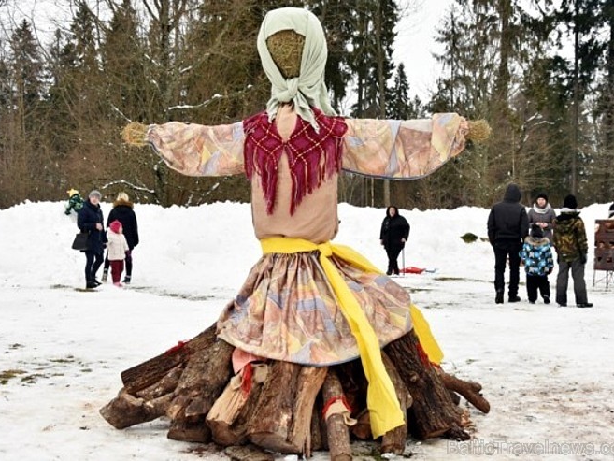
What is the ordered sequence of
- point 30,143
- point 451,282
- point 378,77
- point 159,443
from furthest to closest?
1. point 30,143
2. point 378,77
3. point 451,282
4. point 159,443

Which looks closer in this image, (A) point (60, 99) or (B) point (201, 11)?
(B) point (201, 11)

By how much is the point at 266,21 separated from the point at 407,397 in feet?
8.02

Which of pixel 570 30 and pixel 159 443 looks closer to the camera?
pixel 159 443

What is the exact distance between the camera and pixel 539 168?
30840 mm

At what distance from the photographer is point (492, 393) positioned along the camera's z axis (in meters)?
5.03

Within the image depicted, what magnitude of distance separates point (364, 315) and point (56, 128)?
3141 centimetres

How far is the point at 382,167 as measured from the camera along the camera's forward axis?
427 centimetres

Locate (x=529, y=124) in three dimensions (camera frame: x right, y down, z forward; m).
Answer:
(10.48, -4.97, 31.83)

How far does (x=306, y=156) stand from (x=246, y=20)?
18.9m

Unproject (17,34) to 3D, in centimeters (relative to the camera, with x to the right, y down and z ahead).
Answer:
(-1191, -807, 2792)

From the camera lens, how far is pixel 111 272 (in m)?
13.4

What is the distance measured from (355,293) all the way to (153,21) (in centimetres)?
1777

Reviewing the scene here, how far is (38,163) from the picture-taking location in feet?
106

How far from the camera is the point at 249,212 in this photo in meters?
18.7

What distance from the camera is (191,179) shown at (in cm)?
2171

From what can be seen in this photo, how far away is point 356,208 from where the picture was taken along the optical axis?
65.9ft

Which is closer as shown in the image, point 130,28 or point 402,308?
point 402,308

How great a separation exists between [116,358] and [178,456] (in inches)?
120

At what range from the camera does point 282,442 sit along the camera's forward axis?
3509 millimetres

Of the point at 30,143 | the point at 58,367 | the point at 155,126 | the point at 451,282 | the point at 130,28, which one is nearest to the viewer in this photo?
the point at 155,126

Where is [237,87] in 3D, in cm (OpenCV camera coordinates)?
(-227, -470, 2225)

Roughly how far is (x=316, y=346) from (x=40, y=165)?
31.7 metres
